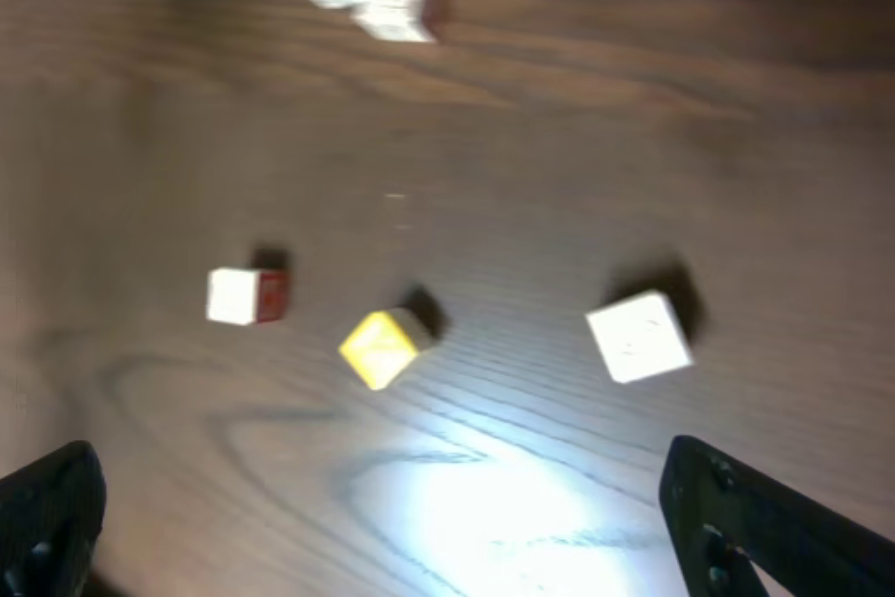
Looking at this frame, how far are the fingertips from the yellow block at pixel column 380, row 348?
around 7.3 inches
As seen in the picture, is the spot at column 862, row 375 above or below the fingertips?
above
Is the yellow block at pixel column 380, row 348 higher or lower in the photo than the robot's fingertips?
higher
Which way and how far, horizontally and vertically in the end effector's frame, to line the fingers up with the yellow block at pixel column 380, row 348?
right: 0.1 inches, then down: 3.0 inches
